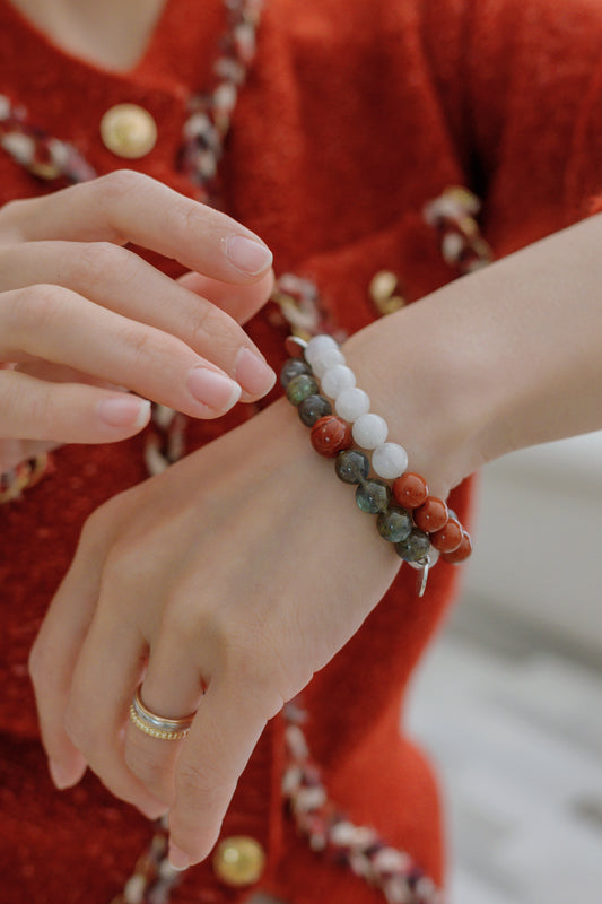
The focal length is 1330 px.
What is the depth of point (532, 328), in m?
0.34
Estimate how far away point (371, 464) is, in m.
0.33
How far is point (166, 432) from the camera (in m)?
0.41
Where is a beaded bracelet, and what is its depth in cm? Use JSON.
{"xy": [352, 466], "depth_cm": 32.5}
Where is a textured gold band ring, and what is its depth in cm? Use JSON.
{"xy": [158, 722], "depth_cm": 33.4}
